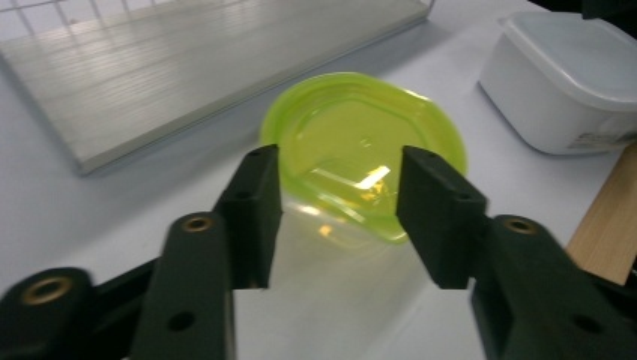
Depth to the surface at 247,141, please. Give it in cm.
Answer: 24
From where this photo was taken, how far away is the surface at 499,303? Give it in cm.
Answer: 7
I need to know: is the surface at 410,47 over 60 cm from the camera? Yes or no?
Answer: No.
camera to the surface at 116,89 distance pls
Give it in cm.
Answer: 23
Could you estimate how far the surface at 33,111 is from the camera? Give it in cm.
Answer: 22
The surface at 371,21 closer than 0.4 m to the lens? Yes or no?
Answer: Yes.
